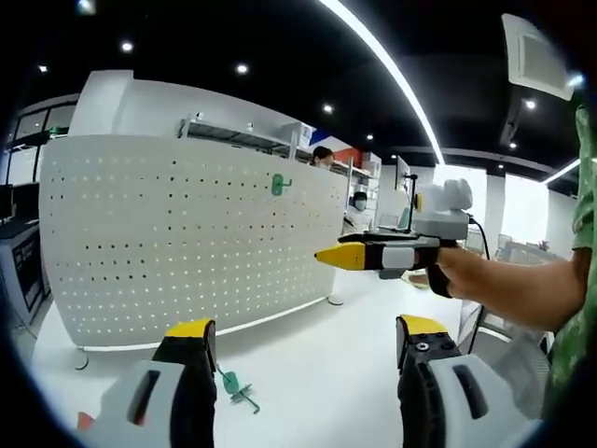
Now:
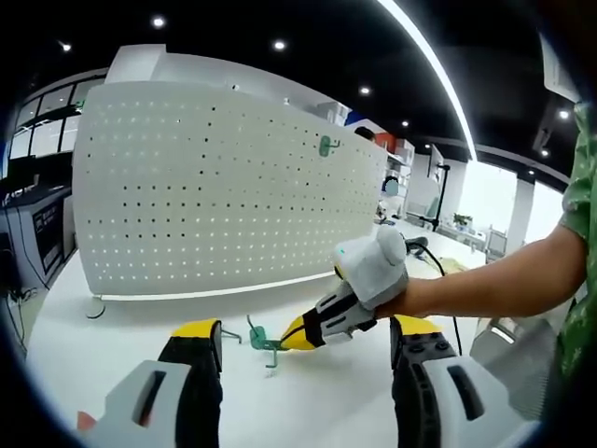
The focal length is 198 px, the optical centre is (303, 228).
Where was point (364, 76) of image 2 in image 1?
[326, 94]
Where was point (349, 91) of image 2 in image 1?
[312, 109]
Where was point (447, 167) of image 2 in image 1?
[414, 176]
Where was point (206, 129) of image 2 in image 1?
[154, 183]
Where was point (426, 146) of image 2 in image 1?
[393, 156]
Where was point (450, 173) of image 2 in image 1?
[417, 181]
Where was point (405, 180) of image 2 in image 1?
[374, 193]
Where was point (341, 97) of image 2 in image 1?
[305, 117]
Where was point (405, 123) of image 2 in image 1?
[369, 137]
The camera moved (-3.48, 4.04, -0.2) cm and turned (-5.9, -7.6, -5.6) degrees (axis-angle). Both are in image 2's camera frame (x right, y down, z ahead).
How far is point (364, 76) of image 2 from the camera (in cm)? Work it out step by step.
Match in image 1: (326, 94)
Lens distortion: too large to triangulate
Depth by eye ≈ 240.4 cm
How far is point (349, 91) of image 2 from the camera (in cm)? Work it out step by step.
Match in image 1: (312, 109)
Lens distortion: too large to triangulate
Depth by eye ≈ 295.8 cm
